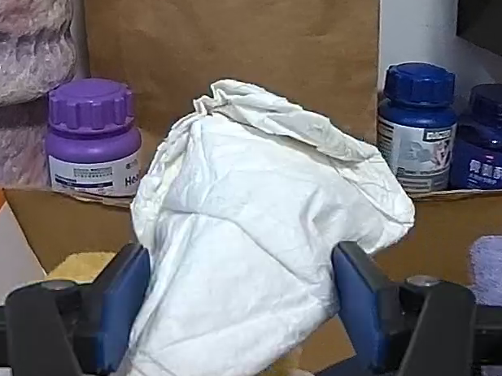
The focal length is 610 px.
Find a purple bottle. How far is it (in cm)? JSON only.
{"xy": [93, 147], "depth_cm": 35.5}
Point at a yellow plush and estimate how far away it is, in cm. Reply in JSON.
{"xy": [76, 265], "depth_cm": 21.4}
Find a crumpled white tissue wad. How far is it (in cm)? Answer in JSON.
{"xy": [264, 257], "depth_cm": 13.4}
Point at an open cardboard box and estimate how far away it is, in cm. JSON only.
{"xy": [52, 216], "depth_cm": 30.6}
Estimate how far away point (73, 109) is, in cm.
34.9
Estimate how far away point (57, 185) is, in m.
0.362
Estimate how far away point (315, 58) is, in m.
0.392
